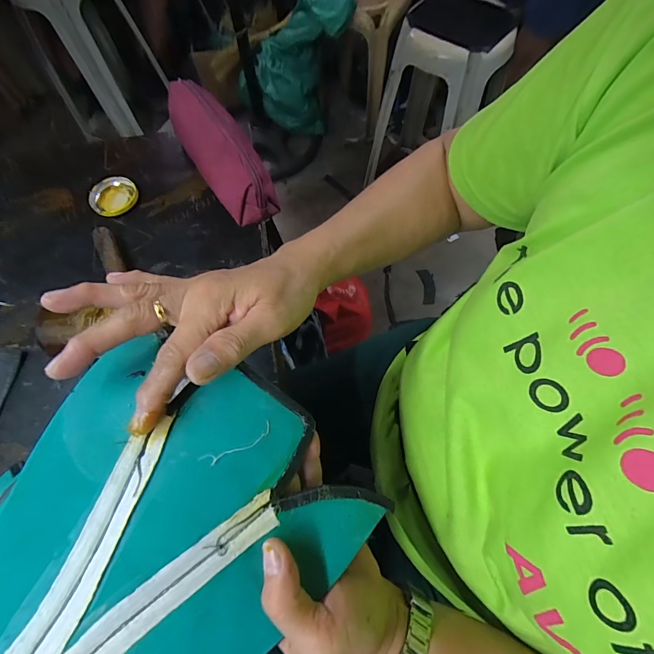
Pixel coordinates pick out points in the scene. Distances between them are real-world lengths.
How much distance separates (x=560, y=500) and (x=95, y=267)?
1.612 ft

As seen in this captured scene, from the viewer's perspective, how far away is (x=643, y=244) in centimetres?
15.4

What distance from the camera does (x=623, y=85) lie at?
16.1 cm

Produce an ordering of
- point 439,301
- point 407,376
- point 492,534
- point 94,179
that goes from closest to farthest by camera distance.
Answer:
1. point 492,534
2. point 407,376
3. point 94,179
4. point 439,301

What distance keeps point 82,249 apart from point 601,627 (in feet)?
1.811

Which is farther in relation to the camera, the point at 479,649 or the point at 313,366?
the point at 313,366

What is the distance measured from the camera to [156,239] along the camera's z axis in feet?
1.451

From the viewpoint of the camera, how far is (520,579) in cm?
20.3

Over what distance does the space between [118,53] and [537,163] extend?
74.35 inches

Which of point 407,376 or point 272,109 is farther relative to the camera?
point 272,109

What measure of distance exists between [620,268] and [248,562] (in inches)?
9.60

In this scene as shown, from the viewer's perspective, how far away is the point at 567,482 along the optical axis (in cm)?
18.0

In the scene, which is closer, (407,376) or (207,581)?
(207,581)

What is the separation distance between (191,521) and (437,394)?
205mm

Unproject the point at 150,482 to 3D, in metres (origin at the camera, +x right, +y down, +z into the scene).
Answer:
(-0.100, 0.088, 0.201)

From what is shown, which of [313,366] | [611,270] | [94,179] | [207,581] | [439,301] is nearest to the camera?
[611,270]

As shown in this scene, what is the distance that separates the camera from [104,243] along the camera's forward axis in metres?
0.416

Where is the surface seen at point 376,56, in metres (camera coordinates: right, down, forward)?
(0.169, -0.915, 1.203)

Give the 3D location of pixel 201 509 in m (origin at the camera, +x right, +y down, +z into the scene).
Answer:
(-0.072, 0.104, 0.203)

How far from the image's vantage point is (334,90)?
56.93 inches

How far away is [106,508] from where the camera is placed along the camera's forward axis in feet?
0.633

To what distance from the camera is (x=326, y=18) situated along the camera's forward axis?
1062mm

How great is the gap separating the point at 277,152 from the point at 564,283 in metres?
1.558
